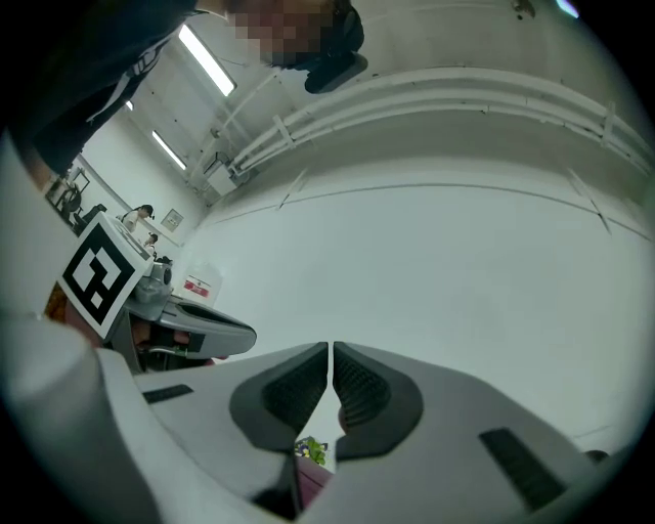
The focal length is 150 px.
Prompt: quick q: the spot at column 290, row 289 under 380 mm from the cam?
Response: Nope

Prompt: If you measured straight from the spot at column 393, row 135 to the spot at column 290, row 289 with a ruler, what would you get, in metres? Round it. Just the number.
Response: 2.07

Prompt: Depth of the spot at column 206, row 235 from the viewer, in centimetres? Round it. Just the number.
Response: 217

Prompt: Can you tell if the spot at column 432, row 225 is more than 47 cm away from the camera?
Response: Yep

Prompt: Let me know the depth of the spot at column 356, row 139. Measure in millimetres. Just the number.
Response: 1790

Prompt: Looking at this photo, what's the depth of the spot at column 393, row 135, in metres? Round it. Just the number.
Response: 1.46

